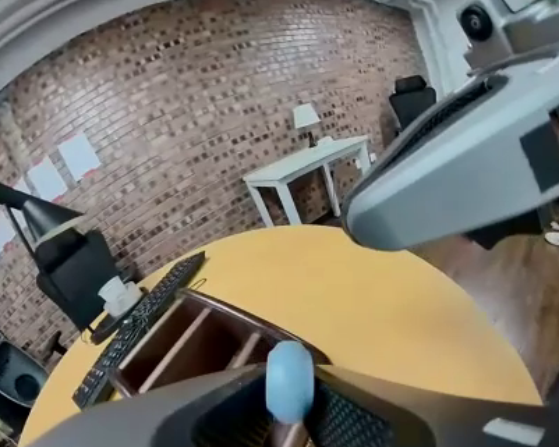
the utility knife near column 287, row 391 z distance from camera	0.07 m.
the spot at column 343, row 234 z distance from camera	0.40 m.
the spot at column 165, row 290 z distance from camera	0.44 m.
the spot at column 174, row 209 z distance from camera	1.53 m.
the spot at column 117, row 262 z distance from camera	1.37 m.
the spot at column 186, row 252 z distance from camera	1.61 m.
